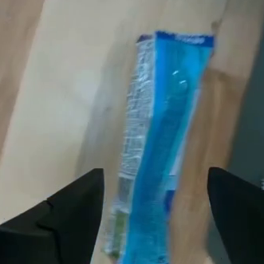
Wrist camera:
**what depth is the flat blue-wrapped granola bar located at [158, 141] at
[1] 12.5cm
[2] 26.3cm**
1

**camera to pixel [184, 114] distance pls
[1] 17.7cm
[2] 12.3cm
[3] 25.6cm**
2

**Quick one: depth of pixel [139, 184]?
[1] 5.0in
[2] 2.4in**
1

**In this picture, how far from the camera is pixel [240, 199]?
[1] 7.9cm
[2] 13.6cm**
1

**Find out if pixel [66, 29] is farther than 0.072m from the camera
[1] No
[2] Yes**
2

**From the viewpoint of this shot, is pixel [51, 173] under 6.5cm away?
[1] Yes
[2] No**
2

